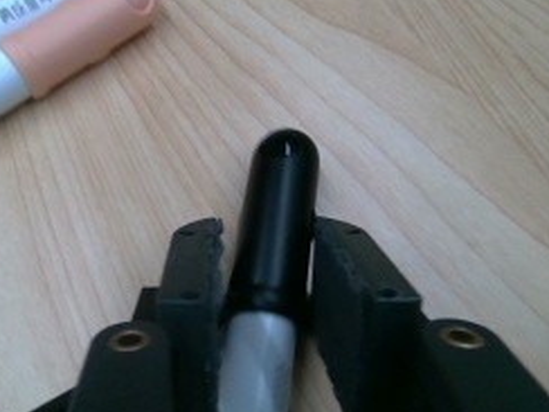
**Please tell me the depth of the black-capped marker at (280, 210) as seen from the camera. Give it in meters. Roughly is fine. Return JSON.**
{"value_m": 0.09}

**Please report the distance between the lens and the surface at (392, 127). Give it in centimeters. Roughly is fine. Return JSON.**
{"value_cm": 14}

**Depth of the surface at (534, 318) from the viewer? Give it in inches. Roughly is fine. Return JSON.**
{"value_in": 5}

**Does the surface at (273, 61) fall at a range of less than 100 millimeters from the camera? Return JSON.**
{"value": false}

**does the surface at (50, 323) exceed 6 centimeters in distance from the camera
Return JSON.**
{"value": true}

